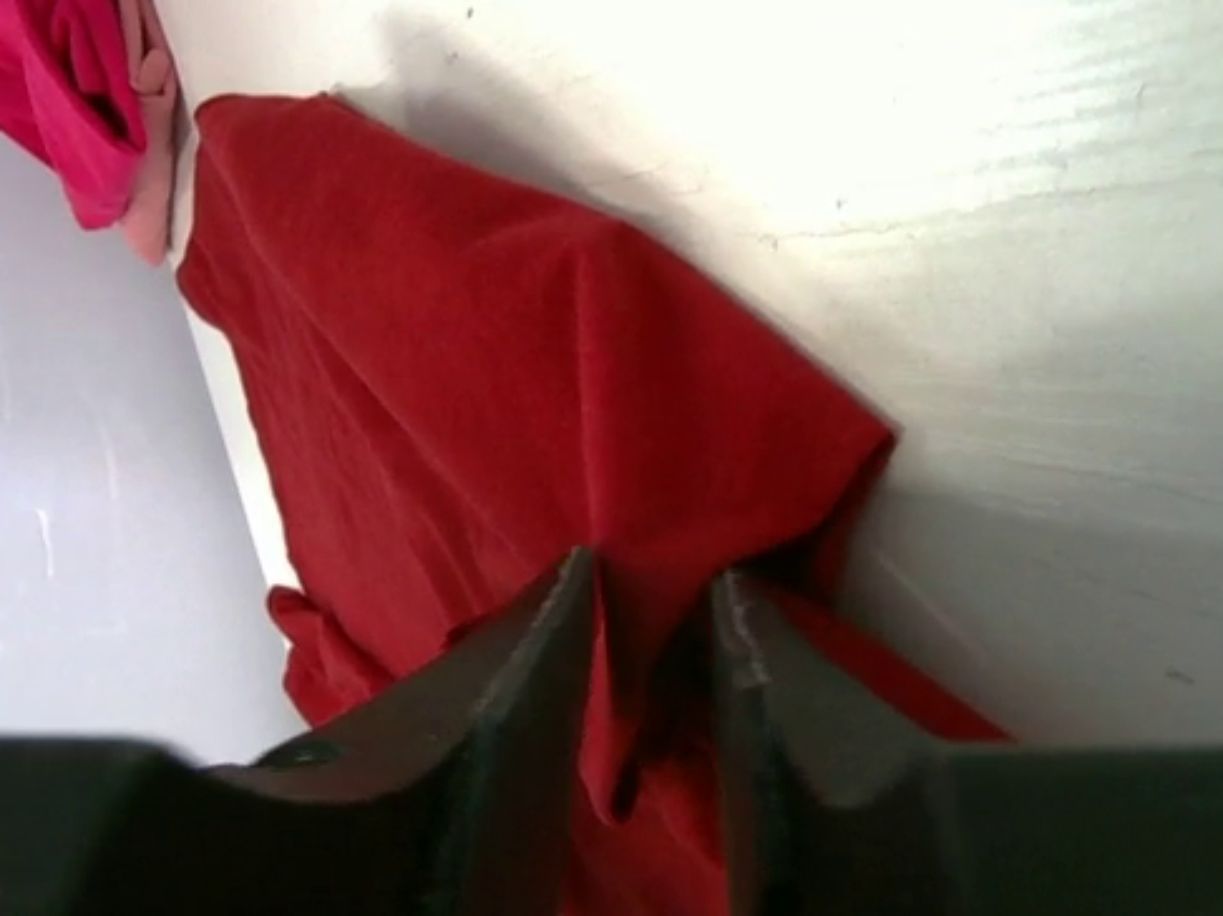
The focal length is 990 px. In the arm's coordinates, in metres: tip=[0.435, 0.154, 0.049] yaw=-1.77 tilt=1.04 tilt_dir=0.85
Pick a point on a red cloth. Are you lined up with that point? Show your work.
Red cloth: at (494, 383)
Going straight down, the gripper lands at: (651, 577)
Error right in the picture ≈ -0.059 m
Error up in the picture ≈ 0.013 m
Picture right, in the arm's axes = (cos(yaw), sin(yaw)) = (cos(-1.77), sin(-1.77)) = (-0.198, -0.980)
Picture up, in the arm's axes = (-sin(yaw), cos(yaw)) = (0.980, -0.198)
Move = error right × picture right + error up × picture up = -0.059 × (-0.198, -0.980) + 0.013 × (0.980, -0.198) = (0.024, 0.055) m
New position = tip + move = (0.435, 0.154) + (0.024, 0.055) = (0.459, 0.209) m
Length of the move = √(0.024² + 0.055²) = 0.060 m
Lined up (within 0.02 m)? 0.060 ≥ 0.02, so no
